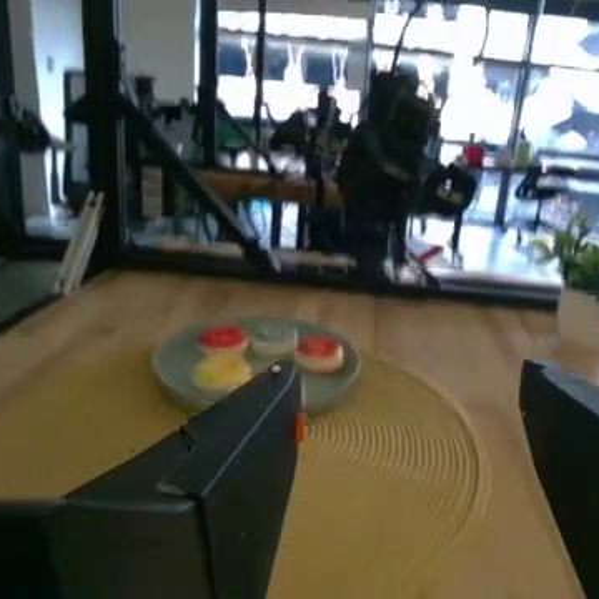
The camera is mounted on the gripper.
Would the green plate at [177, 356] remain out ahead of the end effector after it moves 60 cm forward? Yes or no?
No.
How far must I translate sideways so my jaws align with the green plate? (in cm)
Left: 19.0 cm.
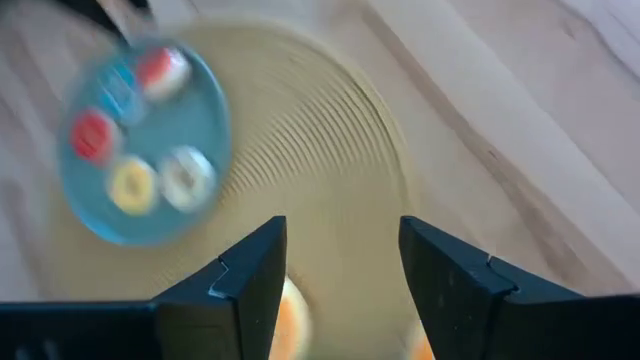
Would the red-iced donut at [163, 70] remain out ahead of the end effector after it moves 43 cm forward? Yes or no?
No.
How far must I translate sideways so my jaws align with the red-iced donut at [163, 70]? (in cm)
Left: 14.8 cm.
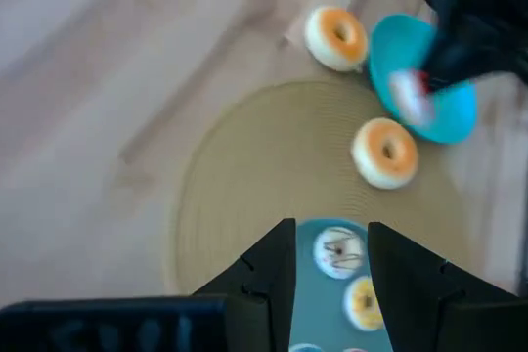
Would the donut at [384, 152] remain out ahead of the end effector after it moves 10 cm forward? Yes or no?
Yes.
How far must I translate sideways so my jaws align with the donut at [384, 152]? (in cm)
Right: 7.8 cm.
